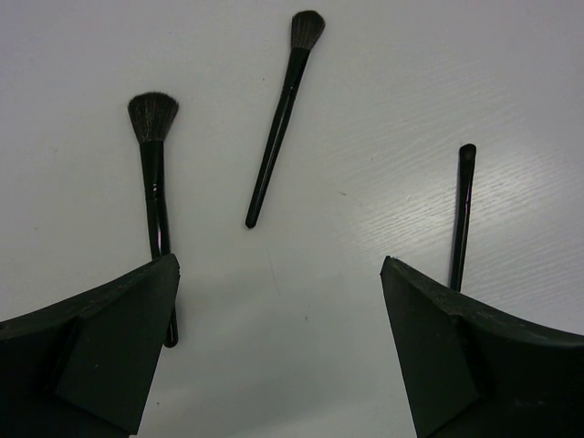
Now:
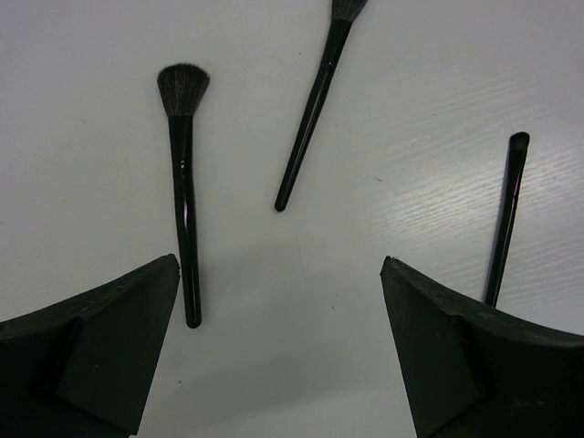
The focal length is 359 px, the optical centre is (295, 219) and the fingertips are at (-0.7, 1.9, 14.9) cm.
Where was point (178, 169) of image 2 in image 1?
[151, 192]
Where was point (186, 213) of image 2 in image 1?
[160, 235]
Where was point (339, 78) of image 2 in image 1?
[301, 101]
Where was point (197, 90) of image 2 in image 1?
[167, 117]
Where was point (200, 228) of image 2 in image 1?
[174, 249]
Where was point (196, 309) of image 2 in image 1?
[172, 329]
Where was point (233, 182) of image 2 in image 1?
[204, 202]
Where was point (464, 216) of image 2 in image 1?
[424, 223]
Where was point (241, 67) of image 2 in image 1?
[208, 93]
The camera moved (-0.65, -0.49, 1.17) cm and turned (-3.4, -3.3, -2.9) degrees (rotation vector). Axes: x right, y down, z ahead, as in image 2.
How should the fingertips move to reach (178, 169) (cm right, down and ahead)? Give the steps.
Match in image 1: (151, 192)
Lens distortion: small
With the camera's turn undone = (151, 192) rotated by (3.4, 3.3, 2.9) degrees = (176, 165)
Shift in y = 165 - 169 = -4 px, too small to triangulate
Depth by eye: about 25.5 cm
Right of the camera = (x - centre x) * depth / focal length = (178 - 295) * 25.5 / 359 = -8.3 cm
Down from the camera = (y - centre y) * depth / focal length = (169 - 219) * 25.5 / 359 = -3.6 cm
From the fingertips = (right, down, depth) - fingertips = (-8.3, -3.6, 25.5) - (-0.7, 1.9, 14.9) = (-7.6, -5.5, 10.6) cm
Between the fingers? no
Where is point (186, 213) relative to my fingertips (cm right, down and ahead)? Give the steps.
Match in image 1: (160, 235)
Lens distortion: small
With the camera's turn undone = (160, 235) rotated by (3.4, 3.3, 2.9) degrees = (183, 207)
Shift in y = 207 - 213 = -6 px, too small to triangulate
Depth by eye: about 25.4 cm
Right of the camera = (x - centre x) * depth / focal length = (186 - 295) * 25.4 / 359 = -7.7 cm
Down from the camera = (y - centre y) * depth / focal length = (213 - 219) * 25.4 / 359 = -0.4 cm
From the fingertips = (right, down, depth) - fingertips = (-7.7, -0.4, 25.4) - (-0.7, 1.9, 14.9) = (-7.0, -2.3, 10.5) cm
Between the fingers? no
